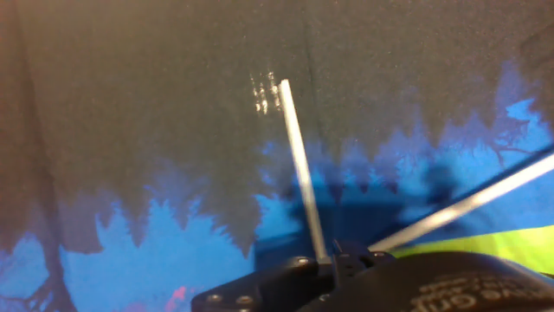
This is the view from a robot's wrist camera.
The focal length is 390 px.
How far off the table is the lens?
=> about 32.4 cm
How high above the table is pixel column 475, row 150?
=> about 0.0 cm
